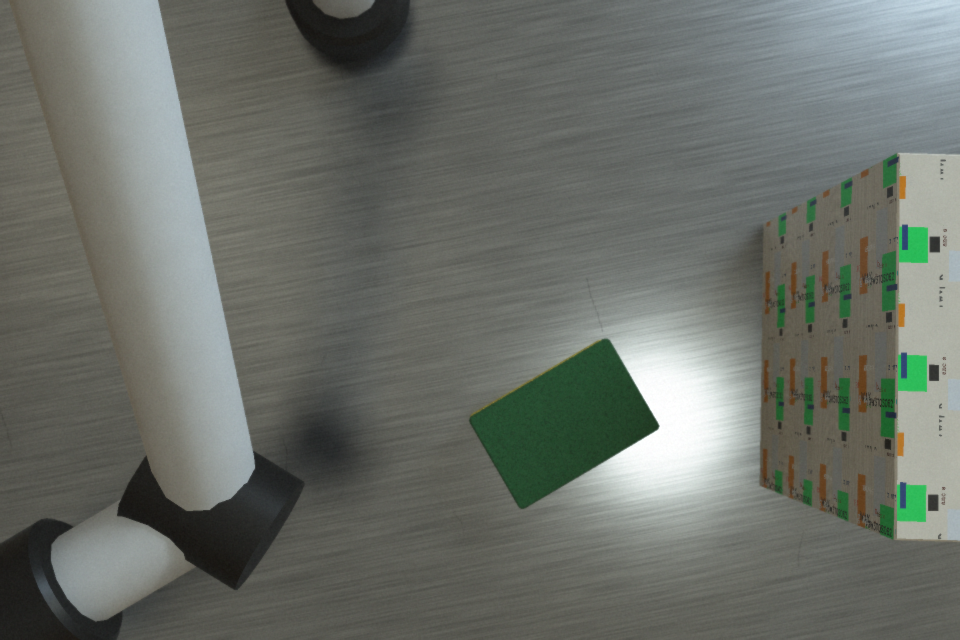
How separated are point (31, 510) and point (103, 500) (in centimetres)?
4.5

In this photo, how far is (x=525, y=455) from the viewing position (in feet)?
2.001

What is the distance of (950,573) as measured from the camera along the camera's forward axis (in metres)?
0.644

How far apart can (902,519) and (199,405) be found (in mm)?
291

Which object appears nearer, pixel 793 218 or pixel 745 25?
pixel 793 218

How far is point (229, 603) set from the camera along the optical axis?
2.113ft

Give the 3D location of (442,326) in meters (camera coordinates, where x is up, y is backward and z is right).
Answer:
(-0.004, -0.652, -0.023)

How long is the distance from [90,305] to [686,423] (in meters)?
0.378

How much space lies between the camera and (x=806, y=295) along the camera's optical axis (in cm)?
56.3

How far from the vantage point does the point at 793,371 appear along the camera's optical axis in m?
0.582

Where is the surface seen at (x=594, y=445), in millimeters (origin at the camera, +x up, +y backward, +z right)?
(-73, -610, 67)

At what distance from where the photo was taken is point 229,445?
43.7 centimetres

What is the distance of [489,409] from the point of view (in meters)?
0.611

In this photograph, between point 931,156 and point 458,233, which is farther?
point 458,233

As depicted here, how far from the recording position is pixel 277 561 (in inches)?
25.40

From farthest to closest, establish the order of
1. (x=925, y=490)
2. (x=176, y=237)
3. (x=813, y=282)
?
(x=813, y=282) → (x=925, y=490) → (x=176, y=237)

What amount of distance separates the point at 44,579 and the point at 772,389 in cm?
40.7
